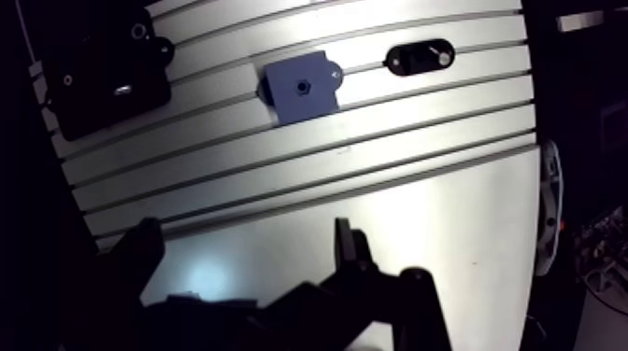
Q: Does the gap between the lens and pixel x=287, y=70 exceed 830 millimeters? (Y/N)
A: N
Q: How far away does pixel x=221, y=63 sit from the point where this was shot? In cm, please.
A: Maybe 46.5 centimeters.
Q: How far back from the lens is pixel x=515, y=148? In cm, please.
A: About 52.9 centimeters from the camera.
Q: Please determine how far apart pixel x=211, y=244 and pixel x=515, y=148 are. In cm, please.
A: Just about 52.4 centimeters.
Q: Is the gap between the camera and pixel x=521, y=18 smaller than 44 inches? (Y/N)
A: Y
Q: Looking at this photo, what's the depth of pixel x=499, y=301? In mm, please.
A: That's 631 millimeters.
